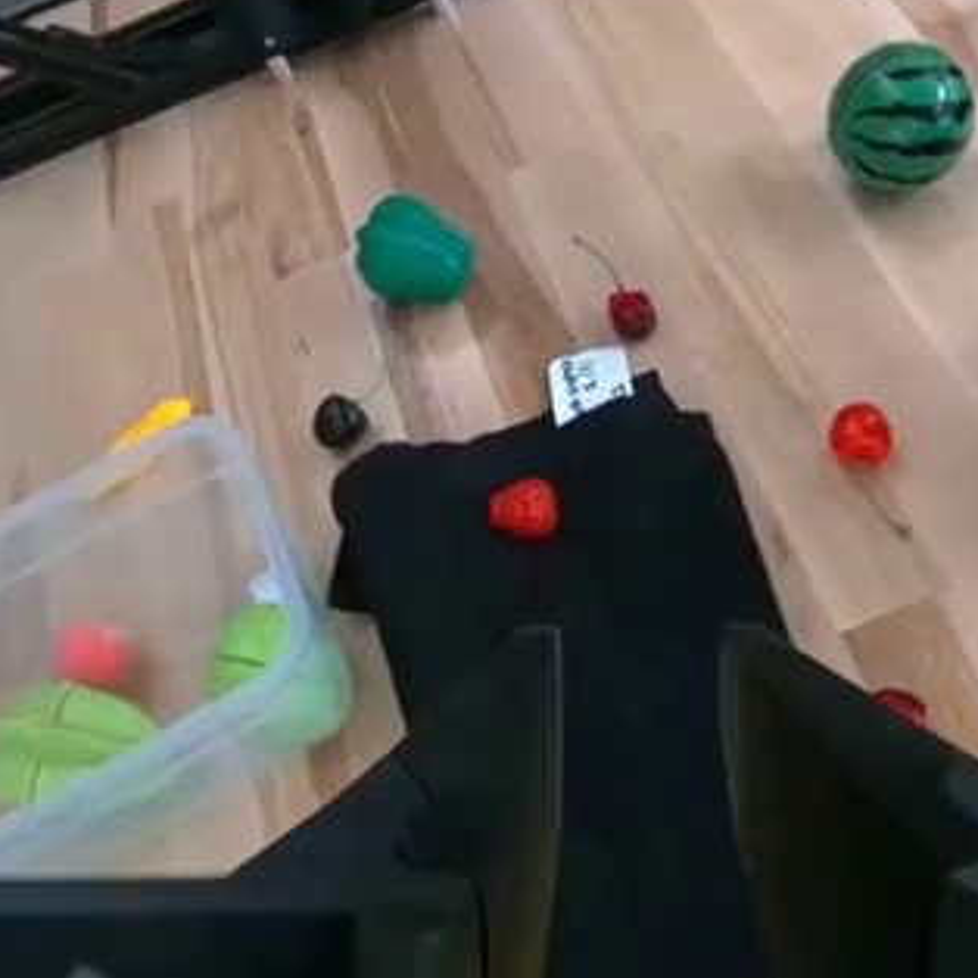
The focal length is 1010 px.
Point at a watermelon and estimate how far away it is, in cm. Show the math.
Location: (901, 101)
Endpoints: (869, 53), (931, 178)
Apparent size = √((931 − 869)² + (178 − 53)²) = 140 px
Real size ≈ 6.0 cm
Depth = focal length × real size ÷ apparent size = 1010 × 6.0 ÷ 140 = 43.3 cm
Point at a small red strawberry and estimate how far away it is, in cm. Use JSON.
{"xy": [527, 496], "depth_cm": 40.2}
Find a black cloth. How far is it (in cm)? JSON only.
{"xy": [646, 574], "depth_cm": 38.6}
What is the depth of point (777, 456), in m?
0.413
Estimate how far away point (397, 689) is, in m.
0.382
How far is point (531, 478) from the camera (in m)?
0.420
